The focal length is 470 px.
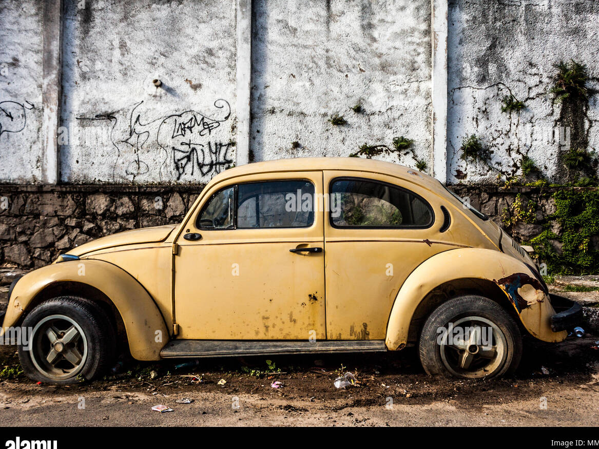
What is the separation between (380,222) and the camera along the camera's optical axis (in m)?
3.66

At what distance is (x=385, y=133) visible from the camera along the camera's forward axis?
746 centimetres

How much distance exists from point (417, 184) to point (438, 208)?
25 cm

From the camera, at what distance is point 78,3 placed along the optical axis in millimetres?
7715

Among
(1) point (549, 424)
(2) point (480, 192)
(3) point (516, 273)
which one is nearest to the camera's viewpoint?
(1) point (549, 424)

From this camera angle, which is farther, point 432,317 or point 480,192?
point 480,192

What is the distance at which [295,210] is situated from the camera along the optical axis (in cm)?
369

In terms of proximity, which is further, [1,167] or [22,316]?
[1,167]

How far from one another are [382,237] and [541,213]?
190 inches

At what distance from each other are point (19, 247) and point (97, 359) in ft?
16.4

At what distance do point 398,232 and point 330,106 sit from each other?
4327 mm

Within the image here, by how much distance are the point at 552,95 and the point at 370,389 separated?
6083 mm

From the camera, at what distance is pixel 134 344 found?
3595 mm

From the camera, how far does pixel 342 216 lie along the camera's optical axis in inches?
144

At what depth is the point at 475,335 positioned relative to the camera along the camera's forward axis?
3.44 metres

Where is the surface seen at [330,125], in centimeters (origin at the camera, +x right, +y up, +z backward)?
(49, 157, -749)

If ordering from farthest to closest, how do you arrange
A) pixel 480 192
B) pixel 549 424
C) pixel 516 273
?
pixel 480 192 > pixel 516 273 > pixel 549 424

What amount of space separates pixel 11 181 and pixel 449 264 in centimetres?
716

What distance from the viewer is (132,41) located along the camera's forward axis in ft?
25.1

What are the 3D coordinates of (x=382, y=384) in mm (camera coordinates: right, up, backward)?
(642, -1231, -3606)

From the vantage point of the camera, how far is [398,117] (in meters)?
7.44

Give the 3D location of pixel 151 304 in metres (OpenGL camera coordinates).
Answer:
(-1.14, -0.61, -3.65)

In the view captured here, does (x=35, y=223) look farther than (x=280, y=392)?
Yes
